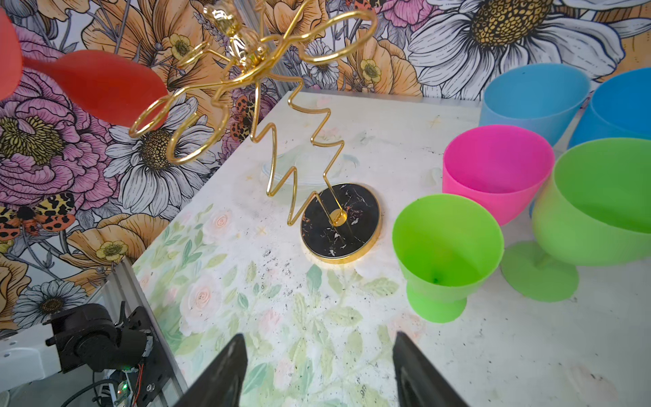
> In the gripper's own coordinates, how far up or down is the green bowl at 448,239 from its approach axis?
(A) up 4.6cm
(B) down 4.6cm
(B)
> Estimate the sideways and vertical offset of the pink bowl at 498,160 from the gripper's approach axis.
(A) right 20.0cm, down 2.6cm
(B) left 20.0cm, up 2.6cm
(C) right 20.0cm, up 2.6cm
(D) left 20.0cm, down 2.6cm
(C)
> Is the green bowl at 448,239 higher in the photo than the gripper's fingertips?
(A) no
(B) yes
(B)
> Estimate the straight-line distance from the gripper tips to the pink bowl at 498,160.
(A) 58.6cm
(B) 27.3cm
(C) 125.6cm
(B)
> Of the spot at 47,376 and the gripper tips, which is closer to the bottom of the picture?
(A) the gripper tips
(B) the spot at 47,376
(B)
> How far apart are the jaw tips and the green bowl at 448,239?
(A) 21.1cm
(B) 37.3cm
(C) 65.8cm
(A)
